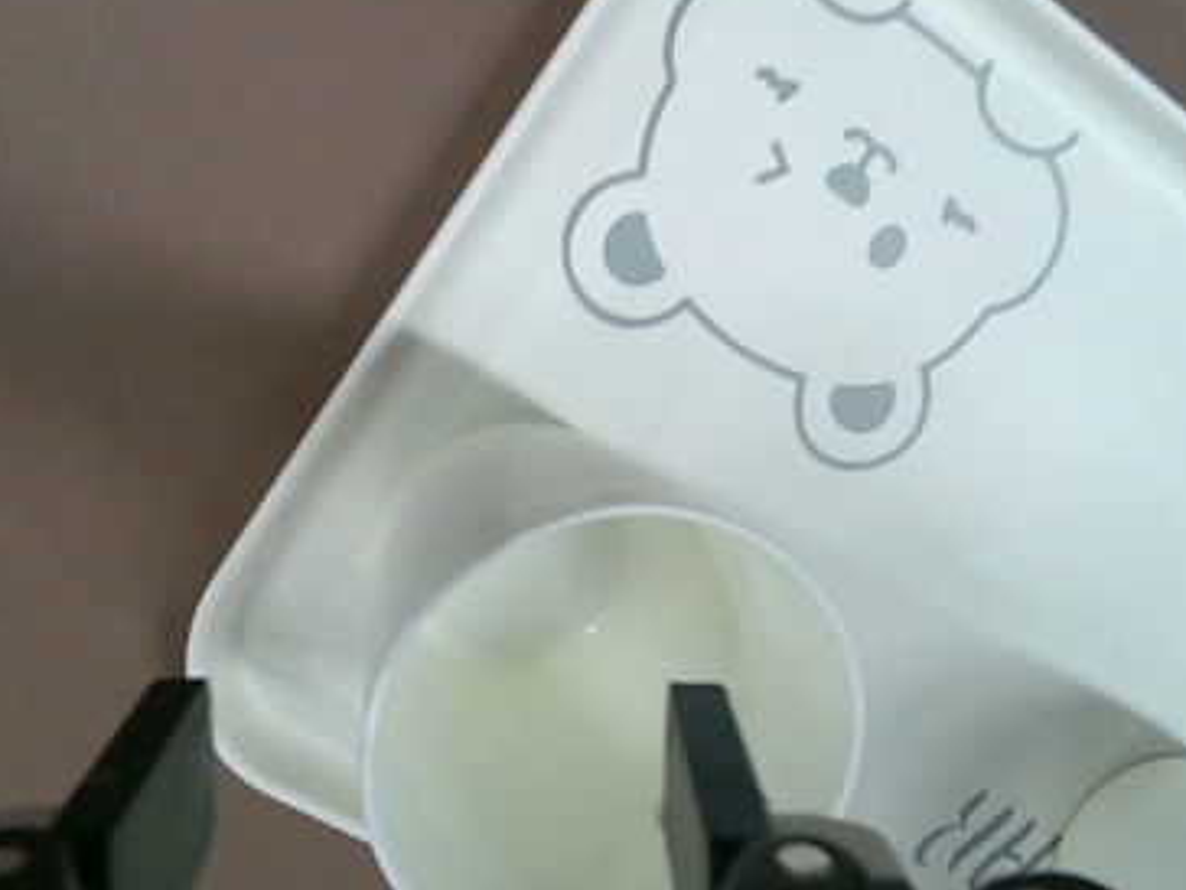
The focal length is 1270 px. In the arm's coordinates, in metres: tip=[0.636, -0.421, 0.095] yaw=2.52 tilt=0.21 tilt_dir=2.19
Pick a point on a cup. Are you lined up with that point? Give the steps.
Cup: pixel (558, 585)
Going straight down, the gripper lands at: (376, 564)
Gap right in the image ≈ 0.038 m
Gap up in the image ≈ -0.011 m
Image right, in the arm's axes = (cos(yaw), sin(yaw)) = (cos(2.52), sin(2.52)) = (-0.813, 0.582)
Image up, in the arm's axes = (-sin(yaw), cos(yaw)) = (-0.582, -0.813)
Move = gap right · image right + gap up · image up = 0.038 · (-0.813, 0.582) + (-0.011) · (-0.582, -0.813) = (-0.024, 0.031) m
Goal = tip + move = (0.636, -0.421) + (-0.024, 0.031) = (0.612, -0.390) m
Distance to move = √((-0.024)² + 0.031²) = 0.039 m
Lined up (within 0.02 m)? 0.039 ≥ 0.02, so no
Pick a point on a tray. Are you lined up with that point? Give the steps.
Tray: pixel (825, 229)
Going straight down, the gripper lands at: (376, 564)
Gap right in the image ≈ 0.097 m
Gap up in the image ≈ 0.061 m
Image right, in the arm's axes = (cos(yaw), sin(yaw)) = (cos(2.52), sin(2.52)) = (-0.813, 0.582)
Image up, in the arm's axes = (-sin(yaw), cos(yaw)) = (-0.582, -0.813)
Move = gap right · image right + gap up · image up = 0.097 · (-0.813, 0.582) + 0.061 · (-0.582, -0.813) = (-0.114, 0.007) m
Goal = tip + move = (0.636, -0.421) + (-0.114, 0.007) = (0.522, -0.414) m
Distance to move = √((-0.114)² + 0.007²) = 0.114 m
Lined up (within 0.02 m)? 0.114 ≥ 0.02, so no
